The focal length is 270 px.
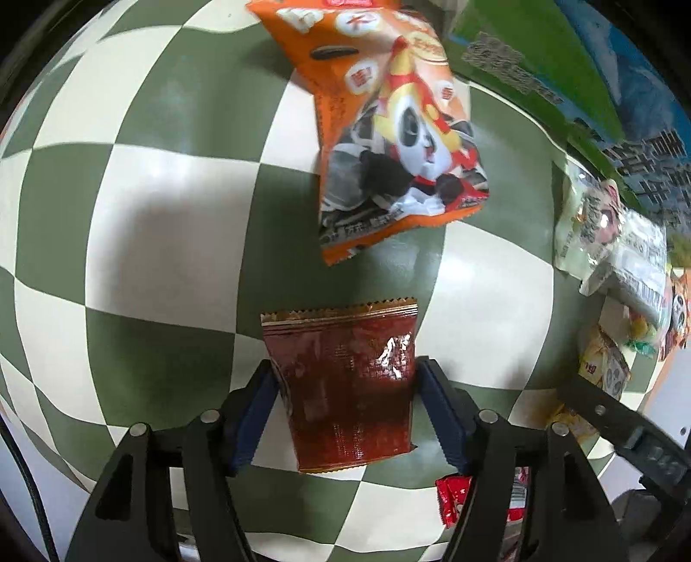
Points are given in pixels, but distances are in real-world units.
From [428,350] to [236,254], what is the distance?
9.3cm

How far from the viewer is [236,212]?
0.10 meters

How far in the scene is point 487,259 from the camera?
0.373 feet

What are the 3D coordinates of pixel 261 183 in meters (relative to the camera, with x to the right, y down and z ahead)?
(-0.035, -0.044, 0.097)

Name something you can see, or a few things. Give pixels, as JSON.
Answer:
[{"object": "dark red packet", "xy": [346, 381]}]

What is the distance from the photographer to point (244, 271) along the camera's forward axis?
100 millimetres

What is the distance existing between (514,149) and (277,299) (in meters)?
0.14

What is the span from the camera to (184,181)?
3.57 inches

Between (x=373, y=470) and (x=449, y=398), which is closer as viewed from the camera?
(x=449, y=398)

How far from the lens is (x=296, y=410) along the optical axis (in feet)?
0.33

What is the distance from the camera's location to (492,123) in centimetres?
10.3

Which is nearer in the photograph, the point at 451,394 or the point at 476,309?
the point at 451,394

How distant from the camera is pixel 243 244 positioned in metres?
0.10

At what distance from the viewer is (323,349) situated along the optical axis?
100mm

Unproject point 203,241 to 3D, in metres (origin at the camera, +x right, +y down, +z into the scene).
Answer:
(-0.060, -0.020, 0.096)

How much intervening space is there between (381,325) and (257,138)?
93 millimetres

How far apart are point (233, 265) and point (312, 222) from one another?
36 millimetres
